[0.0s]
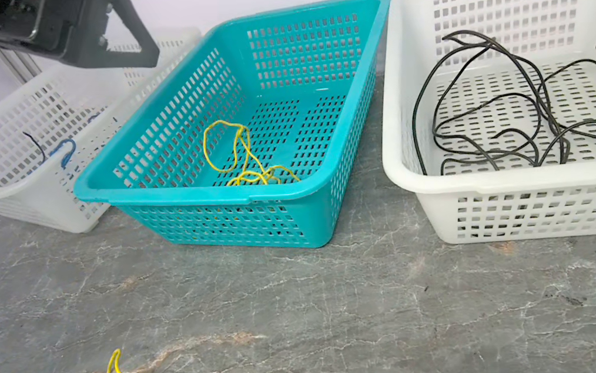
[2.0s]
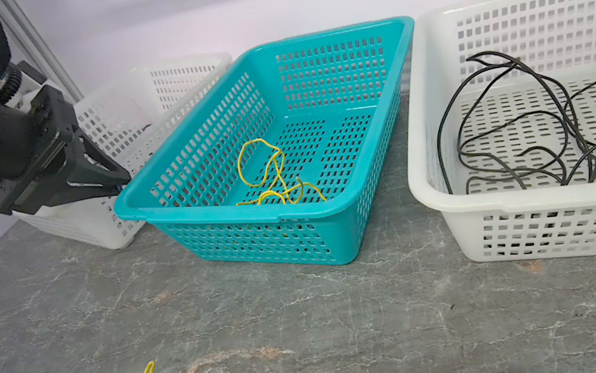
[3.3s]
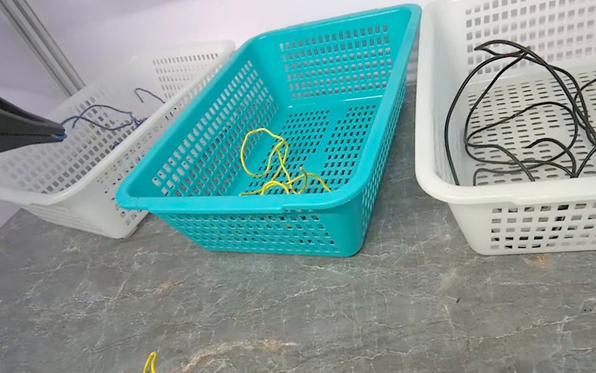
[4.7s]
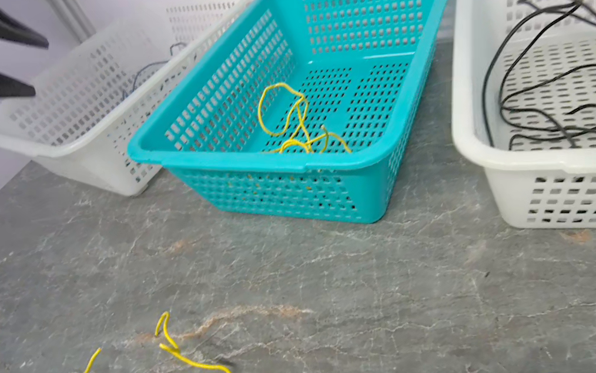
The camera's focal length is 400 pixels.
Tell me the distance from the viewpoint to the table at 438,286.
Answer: 29.7 centimeters from the camera.
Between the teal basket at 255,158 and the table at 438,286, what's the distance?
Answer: My estimate is 17.1 centimeters.
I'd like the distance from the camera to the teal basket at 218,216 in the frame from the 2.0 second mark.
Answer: That's 33.7 centimeters.
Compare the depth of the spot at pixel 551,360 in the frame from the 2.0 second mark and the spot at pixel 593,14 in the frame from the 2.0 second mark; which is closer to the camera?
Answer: The spot at pixel 551,360 in the frame from the 2.0 second mark, I think.
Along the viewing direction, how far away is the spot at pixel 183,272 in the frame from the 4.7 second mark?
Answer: Depth: 40.6 centimeters.
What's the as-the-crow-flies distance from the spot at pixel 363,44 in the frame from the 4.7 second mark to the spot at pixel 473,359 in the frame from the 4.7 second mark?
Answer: Somewhere around 43.0 centimeters.
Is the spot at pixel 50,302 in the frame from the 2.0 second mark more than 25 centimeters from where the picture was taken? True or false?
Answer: True.
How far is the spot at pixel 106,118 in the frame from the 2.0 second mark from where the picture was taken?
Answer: About 73.7 centimeters from the camera.
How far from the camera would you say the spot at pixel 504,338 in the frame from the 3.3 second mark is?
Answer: It's about 27.3 centimeters away.
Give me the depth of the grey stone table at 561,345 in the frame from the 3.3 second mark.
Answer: That's 25.5 centimeters.
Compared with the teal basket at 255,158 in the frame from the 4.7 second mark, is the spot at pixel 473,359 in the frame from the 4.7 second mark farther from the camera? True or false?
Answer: False.
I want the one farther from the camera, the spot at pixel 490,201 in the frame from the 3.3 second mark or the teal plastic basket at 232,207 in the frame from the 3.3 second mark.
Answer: The teal plastic basket at 232,207 in the frame from the 3.3 second mark is further away.
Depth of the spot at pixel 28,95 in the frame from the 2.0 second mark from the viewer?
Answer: Around 41.9 centimeters.
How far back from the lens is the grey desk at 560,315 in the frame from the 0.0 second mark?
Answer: That's 26.5 centimeters.
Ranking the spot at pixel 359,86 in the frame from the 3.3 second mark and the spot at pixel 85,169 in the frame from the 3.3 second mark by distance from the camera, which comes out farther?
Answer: Probably the spot at pixel 85,169 in the frame from the 3.3 second mark.
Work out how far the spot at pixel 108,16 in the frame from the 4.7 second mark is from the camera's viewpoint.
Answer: Depth: 82.0 centimeters.
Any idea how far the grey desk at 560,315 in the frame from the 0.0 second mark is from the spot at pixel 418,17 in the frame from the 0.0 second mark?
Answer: Approximately 37.2 centimeters.
